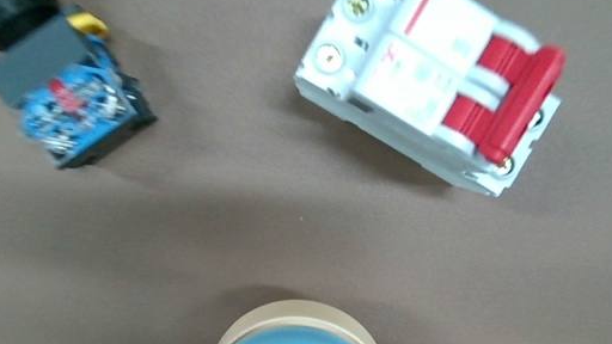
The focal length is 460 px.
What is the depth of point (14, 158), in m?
0.176
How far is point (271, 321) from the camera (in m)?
0.141
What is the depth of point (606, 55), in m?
0.187
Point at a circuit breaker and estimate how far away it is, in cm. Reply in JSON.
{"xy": [434, 74], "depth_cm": 11.9}
